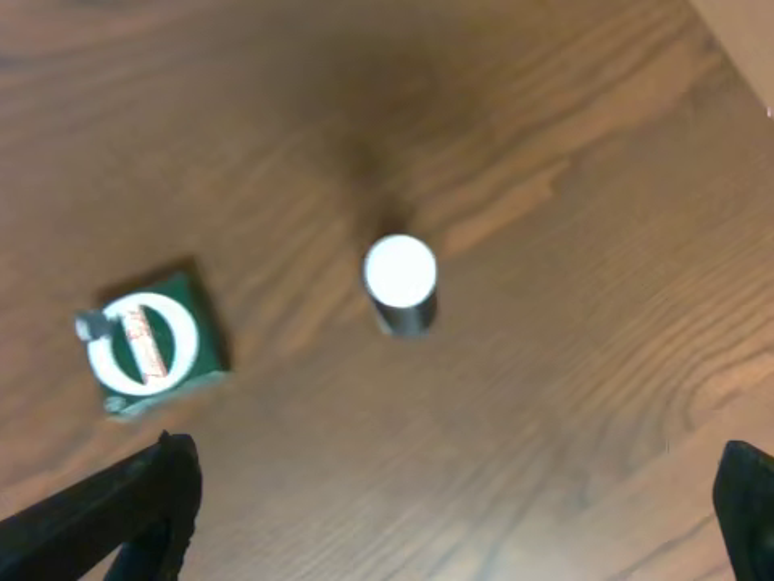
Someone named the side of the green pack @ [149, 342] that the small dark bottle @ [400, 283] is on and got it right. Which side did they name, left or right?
right

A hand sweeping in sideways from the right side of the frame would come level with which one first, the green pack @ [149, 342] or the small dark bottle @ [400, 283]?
the small dark bottle

